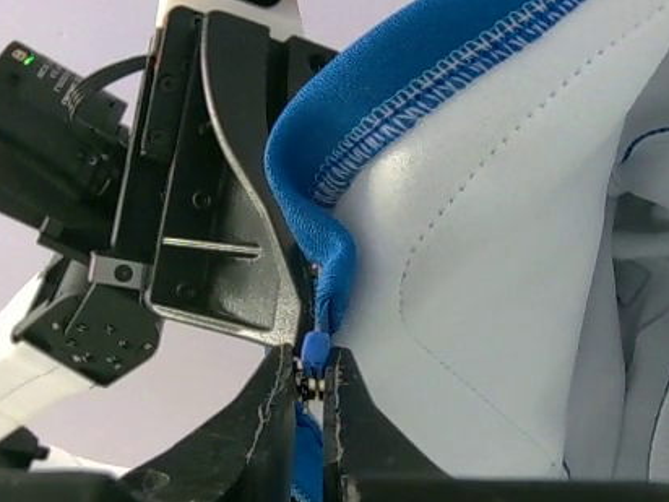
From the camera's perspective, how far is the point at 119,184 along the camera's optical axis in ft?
0.858

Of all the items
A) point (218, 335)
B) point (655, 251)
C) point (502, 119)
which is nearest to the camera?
point (502, 119)

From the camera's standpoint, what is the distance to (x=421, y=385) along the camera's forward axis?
0.521 ft

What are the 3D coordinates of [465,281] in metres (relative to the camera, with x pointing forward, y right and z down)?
(0.153, 0.031, 0.008)

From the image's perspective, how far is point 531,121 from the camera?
136 mm

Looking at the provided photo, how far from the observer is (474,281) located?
0.154m

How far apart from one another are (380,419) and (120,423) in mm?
769

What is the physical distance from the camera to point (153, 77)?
0.703ft

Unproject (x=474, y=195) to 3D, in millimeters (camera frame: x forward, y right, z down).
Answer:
(141, 31, -12)

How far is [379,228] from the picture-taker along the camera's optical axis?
141 millimetres

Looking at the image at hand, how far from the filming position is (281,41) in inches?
8.63

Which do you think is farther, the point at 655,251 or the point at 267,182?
the point at 655,251

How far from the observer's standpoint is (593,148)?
14.3 cm

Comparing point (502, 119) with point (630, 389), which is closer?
point (502, 119)

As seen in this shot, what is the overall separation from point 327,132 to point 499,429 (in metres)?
0.095

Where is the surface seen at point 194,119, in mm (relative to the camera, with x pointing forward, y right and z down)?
(205, -45, -42)

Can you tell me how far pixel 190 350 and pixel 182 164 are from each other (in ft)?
1.950

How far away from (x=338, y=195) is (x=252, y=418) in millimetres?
62

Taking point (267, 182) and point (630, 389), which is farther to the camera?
point (630, 389)

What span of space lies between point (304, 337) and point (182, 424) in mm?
713

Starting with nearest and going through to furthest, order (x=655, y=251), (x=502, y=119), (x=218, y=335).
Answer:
(x=502, y=119) < (x=655, y=251) < (x=218, y=335)

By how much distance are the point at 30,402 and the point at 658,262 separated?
341 mm

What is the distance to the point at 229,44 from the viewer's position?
0.202 m
